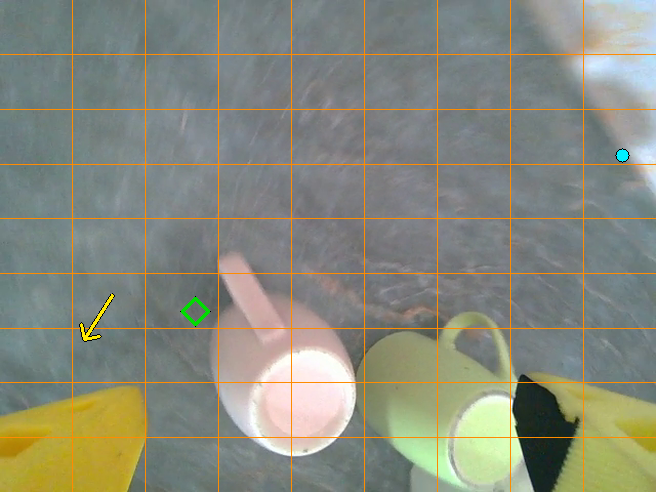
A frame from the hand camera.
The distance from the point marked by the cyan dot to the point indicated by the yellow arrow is 50.1cm.
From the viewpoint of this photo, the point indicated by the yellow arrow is 25.5cm away.
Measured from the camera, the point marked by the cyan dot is 40.2cm away.
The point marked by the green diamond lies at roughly 27.6cm from the camera.
